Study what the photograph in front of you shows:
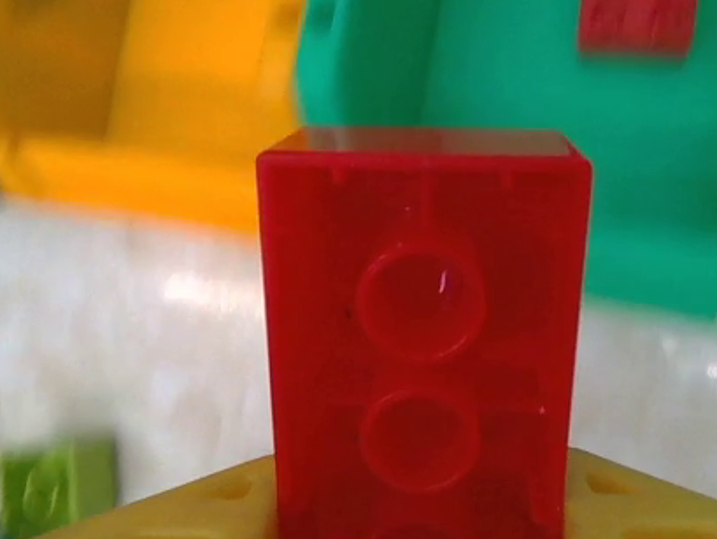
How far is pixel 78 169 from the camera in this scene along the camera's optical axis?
0.218 metres

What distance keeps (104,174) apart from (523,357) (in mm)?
178

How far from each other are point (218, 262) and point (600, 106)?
141 mm

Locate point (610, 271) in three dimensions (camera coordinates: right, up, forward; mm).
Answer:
(64, 0, 170)

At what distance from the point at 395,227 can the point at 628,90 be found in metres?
0.165

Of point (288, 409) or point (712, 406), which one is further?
point (712, 406)

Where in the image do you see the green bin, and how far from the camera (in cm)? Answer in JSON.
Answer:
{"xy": [516, 62], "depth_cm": 21.4}

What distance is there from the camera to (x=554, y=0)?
8.28 inches

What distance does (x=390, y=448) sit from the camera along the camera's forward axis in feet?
0.243

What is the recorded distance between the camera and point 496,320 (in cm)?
6.9

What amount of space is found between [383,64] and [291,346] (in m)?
0.123

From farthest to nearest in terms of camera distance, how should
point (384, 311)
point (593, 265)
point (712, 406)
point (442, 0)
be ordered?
point (442, 0) → point (712, 406) → point (593, 265) → point (384, 311)

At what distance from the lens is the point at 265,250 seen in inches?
2.76

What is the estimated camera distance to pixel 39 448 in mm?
250

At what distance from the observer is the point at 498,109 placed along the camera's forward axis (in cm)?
21.6

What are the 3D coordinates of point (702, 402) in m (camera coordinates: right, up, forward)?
(0.101, -0.039, 0.198)

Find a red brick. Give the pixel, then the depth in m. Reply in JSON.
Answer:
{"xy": [423, 376], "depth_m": 0.072}

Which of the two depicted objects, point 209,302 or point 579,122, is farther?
point 209,302

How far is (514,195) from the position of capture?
0.065m
